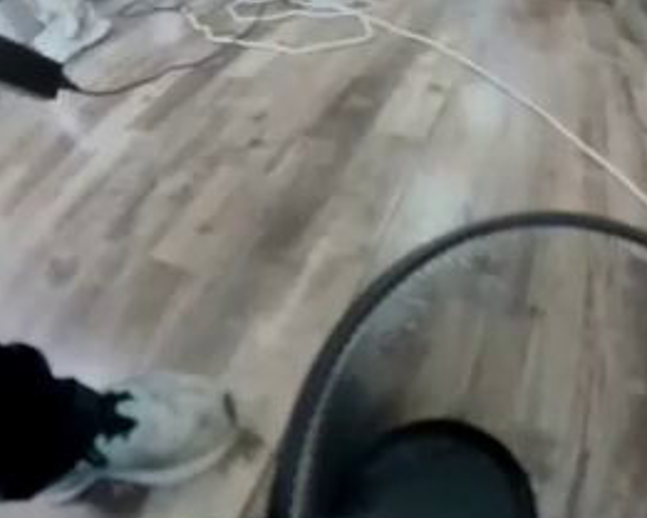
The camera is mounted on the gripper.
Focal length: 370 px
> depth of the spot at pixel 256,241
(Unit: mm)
Looks like 509 mm.
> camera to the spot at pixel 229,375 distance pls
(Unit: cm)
I'd say 39 cm.
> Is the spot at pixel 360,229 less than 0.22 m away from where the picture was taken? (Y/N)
N
